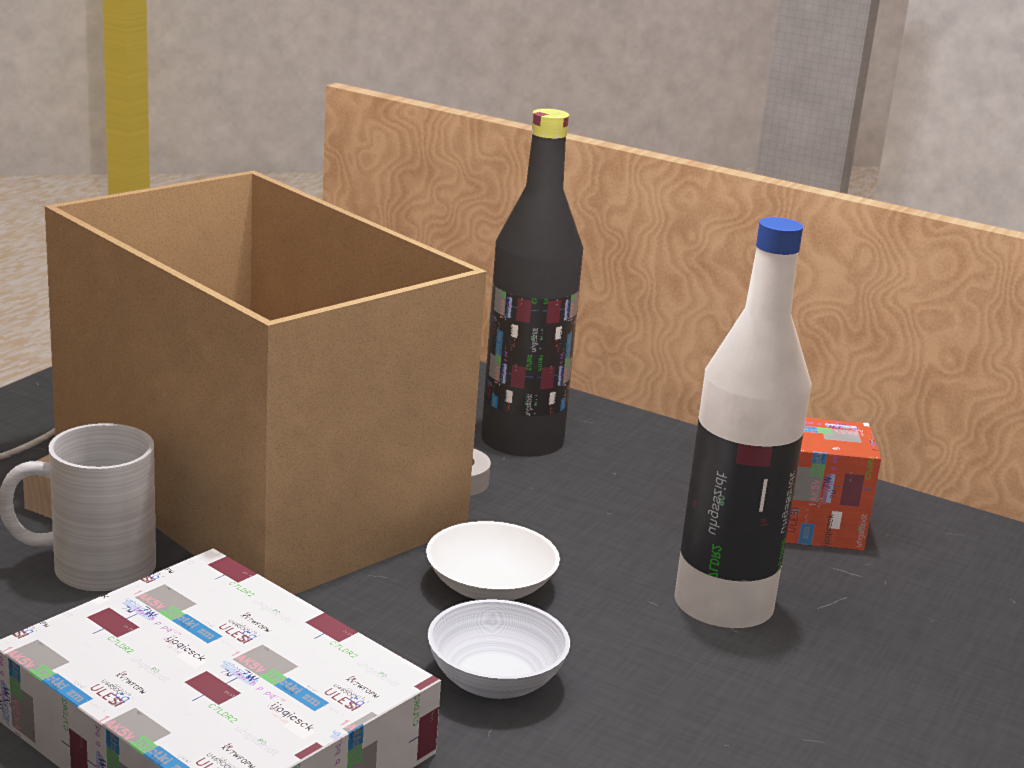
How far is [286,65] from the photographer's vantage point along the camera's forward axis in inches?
183.75

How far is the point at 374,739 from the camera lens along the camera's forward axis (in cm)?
94.3

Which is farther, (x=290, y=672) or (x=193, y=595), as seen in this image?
(x=193, y=595)

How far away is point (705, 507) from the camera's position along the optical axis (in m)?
1.138

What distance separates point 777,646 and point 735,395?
0.194 metres

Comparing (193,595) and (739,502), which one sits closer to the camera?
(193,595)

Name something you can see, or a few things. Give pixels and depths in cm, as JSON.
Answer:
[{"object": "bottle", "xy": [747, 448], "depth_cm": 110.5}]

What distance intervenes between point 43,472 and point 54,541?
5.4 cm

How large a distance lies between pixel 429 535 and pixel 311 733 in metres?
0.341

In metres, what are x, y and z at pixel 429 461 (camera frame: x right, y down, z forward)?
(-0.064, 0.060, 1.214)

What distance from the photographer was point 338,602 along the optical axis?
1.155 meters

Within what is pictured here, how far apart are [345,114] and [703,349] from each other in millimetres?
493

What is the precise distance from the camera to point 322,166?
4826mm

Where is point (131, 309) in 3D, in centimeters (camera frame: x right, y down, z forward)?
(-28.6, -5.6, 118.3)

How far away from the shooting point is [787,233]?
106.5cm

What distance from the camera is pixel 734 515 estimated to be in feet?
3.698

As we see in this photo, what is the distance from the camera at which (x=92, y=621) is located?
3.303ft

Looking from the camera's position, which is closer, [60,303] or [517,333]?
[60,303]
